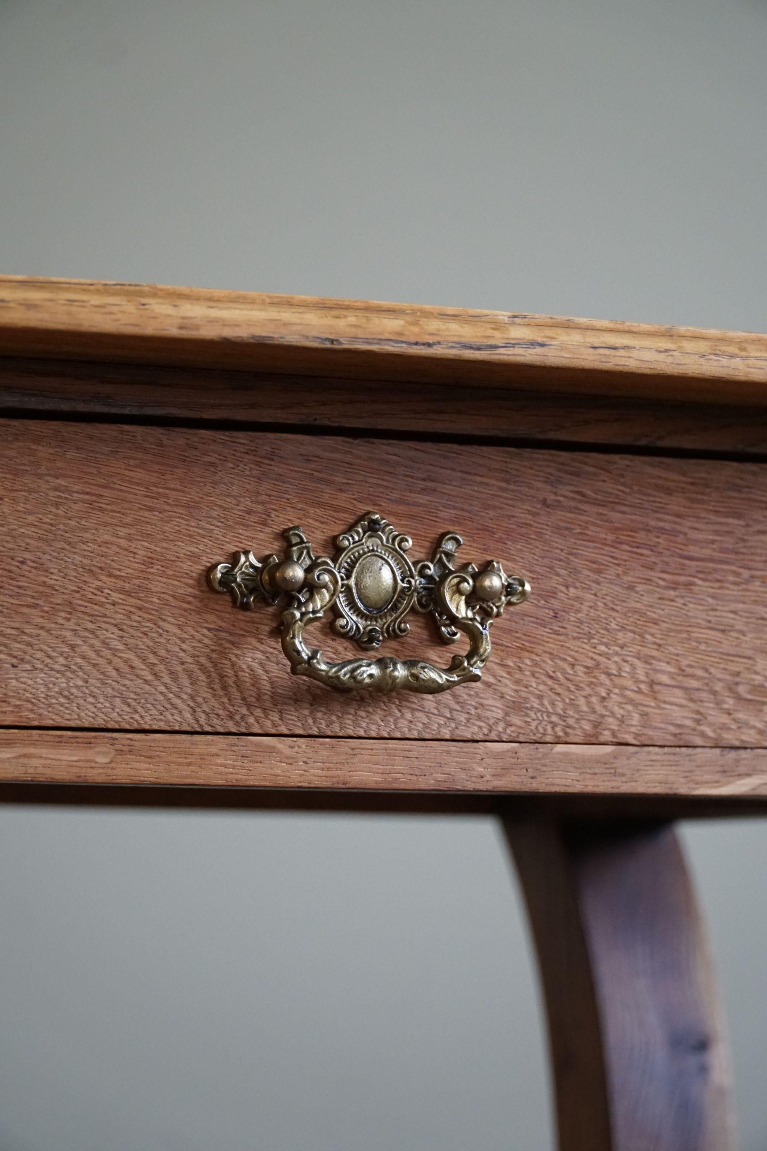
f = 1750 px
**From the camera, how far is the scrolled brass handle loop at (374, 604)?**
The distance from the camera to the scrolled brass handle loop at (374, 604) is 66.5 centimetres.

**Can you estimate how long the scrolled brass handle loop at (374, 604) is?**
Judging from the image, the scrolled brass handle loop at (374, 604) is about 11.8 centimetres long.

